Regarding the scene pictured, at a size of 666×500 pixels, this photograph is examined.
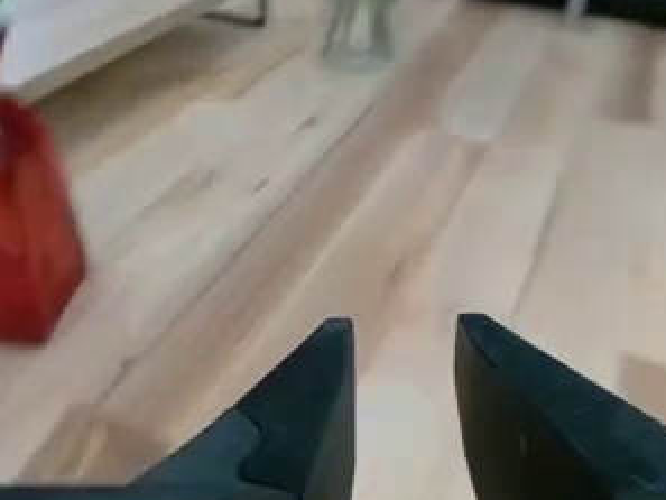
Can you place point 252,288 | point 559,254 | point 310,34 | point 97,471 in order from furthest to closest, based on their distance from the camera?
1. point 310,34
2. point 559,254
3. point 252,288
4. point 97,471

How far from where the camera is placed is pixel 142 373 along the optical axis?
261 millimetres

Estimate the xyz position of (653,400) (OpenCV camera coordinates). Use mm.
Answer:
(119, 56, 269)

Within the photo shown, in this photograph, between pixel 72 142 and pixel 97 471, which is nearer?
pixel 97 471

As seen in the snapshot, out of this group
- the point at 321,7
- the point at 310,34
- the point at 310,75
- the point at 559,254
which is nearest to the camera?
the point at 559,254

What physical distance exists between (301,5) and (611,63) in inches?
9.96

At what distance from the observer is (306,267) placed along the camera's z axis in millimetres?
317

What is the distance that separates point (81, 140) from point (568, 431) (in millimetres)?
368

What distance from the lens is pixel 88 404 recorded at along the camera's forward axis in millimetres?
249

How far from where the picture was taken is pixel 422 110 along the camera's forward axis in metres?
0.452

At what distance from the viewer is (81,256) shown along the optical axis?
0.978 feet

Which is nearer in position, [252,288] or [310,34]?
[252,288]

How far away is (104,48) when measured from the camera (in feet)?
1.277

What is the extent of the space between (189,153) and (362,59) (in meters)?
0.174

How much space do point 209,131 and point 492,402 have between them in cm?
34.7

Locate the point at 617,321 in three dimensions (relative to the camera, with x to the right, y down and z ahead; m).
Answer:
(0.119, 0.030, 0.303)

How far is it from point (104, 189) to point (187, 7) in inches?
6.23

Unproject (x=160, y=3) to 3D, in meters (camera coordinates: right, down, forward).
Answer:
(-0.107, -0.153, 0.446)

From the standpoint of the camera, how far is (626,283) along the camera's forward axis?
0.325 meters

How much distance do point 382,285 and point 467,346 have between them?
0.216 m

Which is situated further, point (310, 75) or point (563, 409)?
point (310, 75)

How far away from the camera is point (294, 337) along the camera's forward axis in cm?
28.2

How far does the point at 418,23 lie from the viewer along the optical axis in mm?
584
